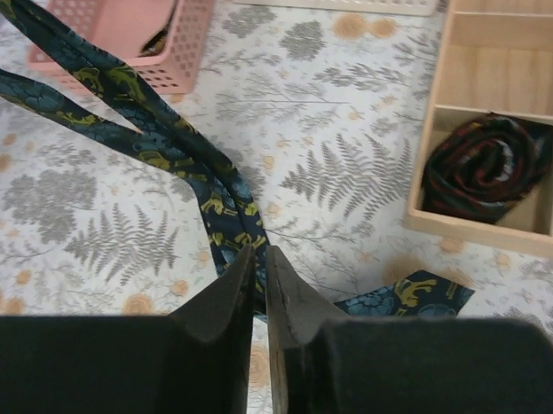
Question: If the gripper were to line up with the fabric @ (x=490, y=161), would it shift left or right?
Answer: right

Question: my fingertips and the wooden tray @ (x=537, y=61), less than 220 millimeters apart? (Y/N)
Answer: N

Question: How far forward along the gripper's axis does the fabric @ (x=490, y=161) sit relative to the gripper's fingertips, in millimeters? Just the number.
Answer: 146

